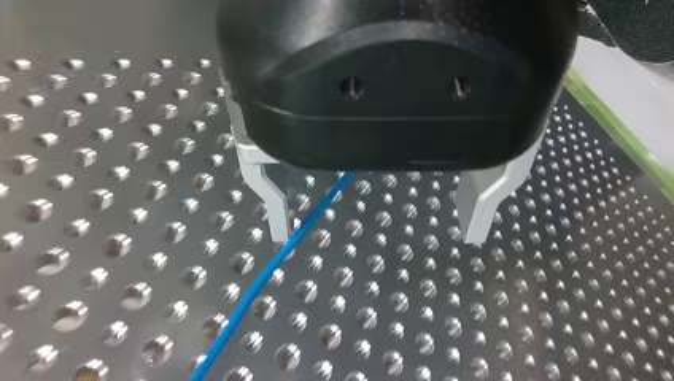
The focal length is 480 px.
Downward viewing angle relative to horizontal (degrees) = 43
